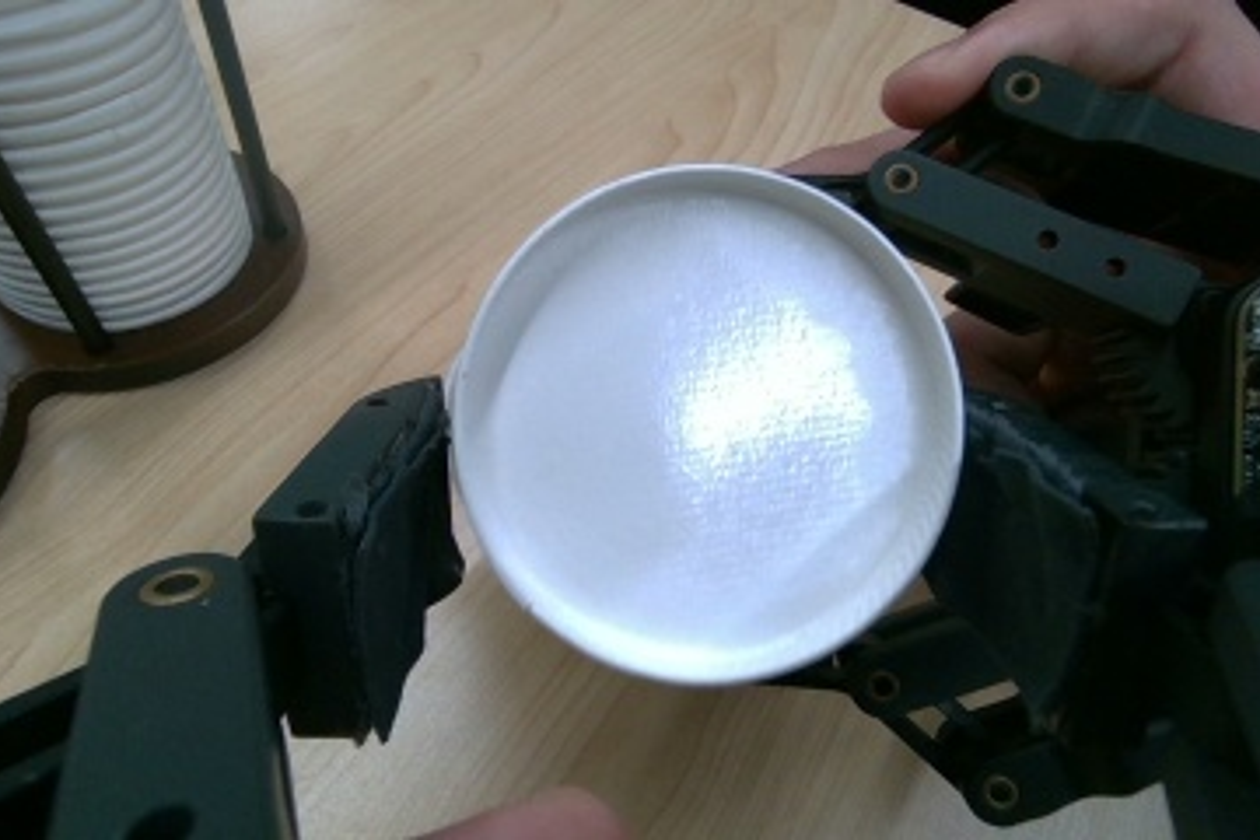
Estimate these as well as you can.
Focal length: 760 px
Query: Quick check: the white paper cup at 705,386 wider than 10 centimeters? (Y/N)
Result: N
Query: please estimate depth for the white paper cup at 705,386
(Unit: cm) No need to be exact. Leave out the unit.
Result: 9
